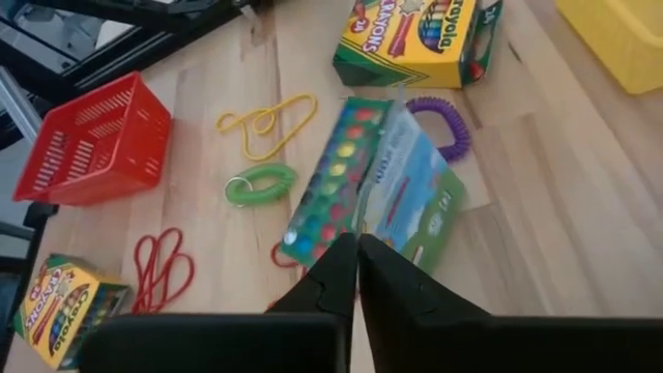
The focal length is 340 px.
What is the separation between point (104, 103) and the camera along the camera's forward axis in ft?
1.198

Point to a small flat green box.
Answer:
(383, 187)

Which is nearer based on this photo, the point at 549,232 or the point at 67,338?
the point at 549,232

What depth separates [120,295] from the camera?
11.49 inches

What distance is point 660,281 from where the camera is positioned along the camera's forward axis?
6.11 inches

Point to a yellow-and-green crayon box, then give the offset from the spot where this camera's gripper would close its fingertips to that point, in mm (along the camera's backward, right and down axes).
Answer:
[421,38], offset (-124, 54, -124)

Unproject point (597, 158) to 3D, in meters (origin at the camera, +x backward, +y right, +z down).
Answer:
(-0.185, 0.149, -0.018)

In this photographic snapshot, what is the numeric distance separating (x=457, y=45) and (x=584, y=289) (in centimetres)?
16.1

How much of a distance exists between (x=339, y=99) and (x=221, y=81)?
15.5 cm

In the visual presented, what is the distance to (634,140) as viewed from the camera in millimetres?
181

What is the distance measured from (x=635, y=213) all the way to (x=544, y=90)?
89mm

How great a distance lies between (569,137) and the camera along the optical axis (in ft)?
0.641

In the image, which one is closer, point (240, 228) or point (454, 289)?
point (454, 289)

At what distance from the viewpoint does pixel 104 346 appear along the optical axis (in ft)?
0.112

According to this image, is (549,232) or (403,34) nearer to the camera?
(549,232)

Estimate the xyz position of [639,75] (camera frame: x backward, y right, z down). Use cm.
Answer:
(-17.4, 16.3, -6.0)

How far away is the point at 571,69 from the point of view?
0.210 meters

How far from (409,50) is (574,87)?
105 millimetres

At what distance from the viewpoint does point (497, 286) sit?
182mm
